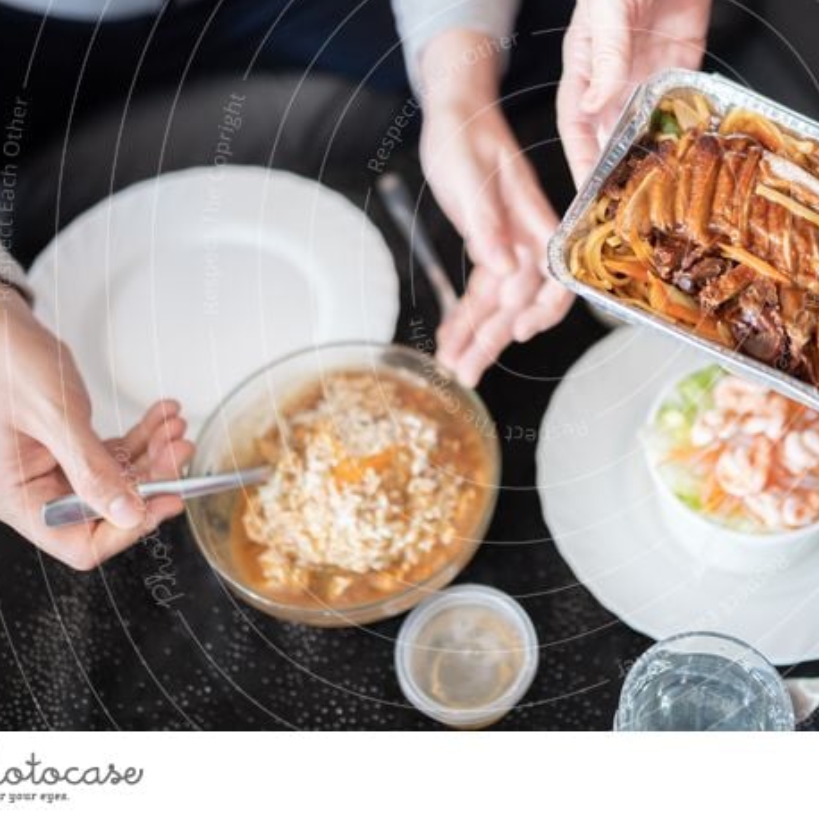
Depth to the glass bowl at (242, 451), please. I need it in cm. Tell me briefly.
About 88.5 centimeters.
Along the viewing direction, how far away is the white saucer plate at (673, 573)? I need it in cm. Answer in a sentence.
I'd estimate 90.9 centimeters.
Tell me the width of the glass bowl at (242, 451) in the real world. I need it in cm. Answer in a sentence.
I'd estimate 18.3 centimeters.
